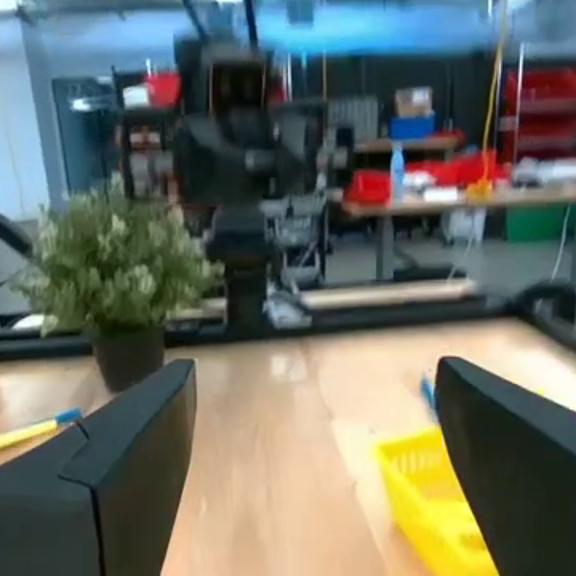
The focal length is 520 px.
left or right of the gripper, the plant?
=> left
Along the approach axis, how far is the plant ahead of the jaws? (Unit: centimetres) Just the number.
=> 36.6
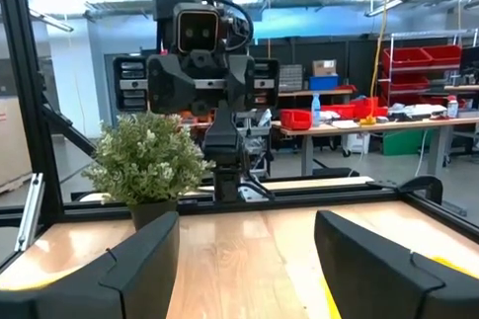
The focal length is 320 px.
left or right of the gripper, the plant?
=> left
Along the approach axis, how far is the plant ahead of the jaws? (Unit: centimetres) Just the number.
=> 34.0
